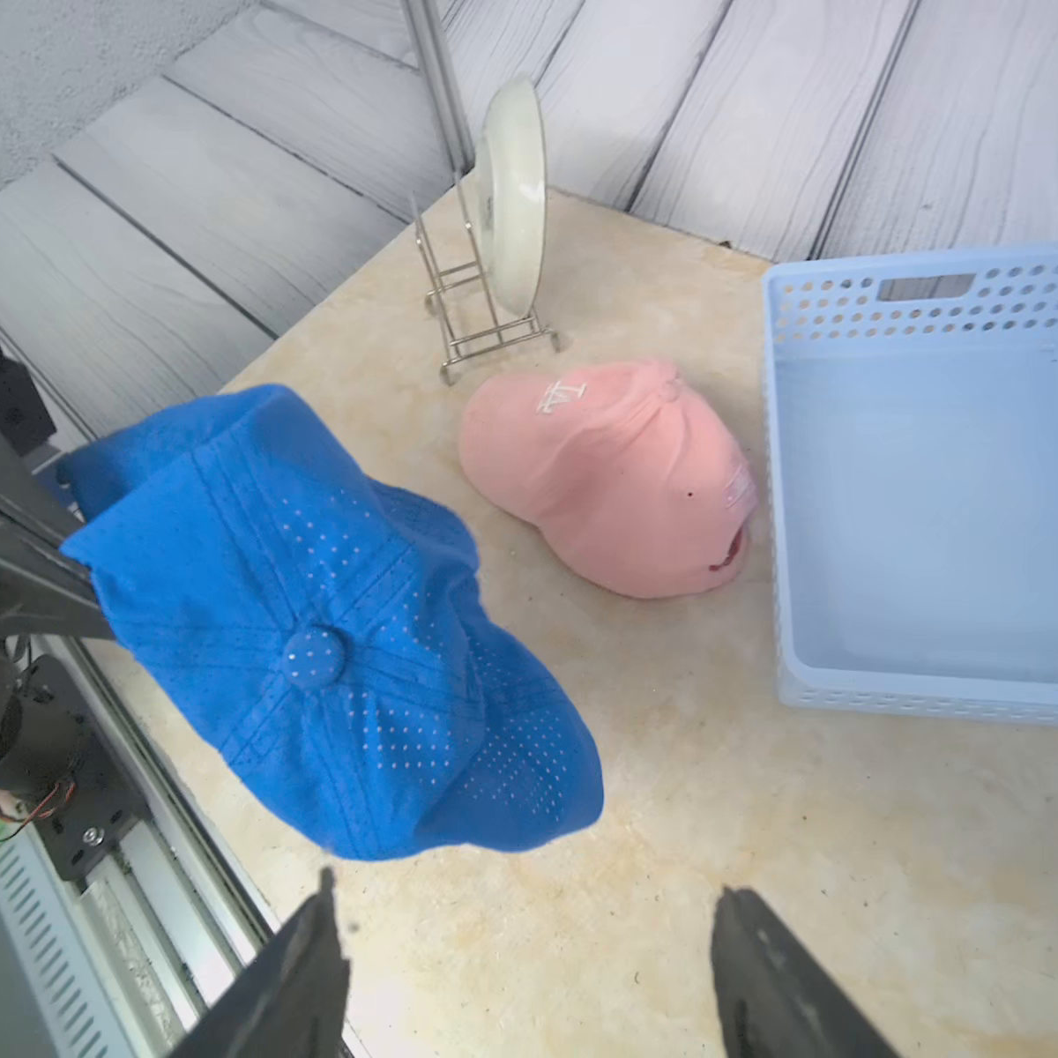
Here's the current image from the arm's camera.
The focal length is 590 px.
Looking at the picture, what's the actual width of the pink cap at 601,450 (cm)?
21.9 cm

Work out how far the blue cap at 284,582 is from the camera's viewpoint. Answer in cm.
It's 14.5 cm away.

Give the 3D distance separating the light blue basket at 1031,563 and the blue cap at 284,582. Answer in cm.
About 47.5 cm, straight-line.

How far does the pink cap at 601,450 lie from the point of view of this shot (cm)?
Roughly 42.5 cm from the viewpoint.

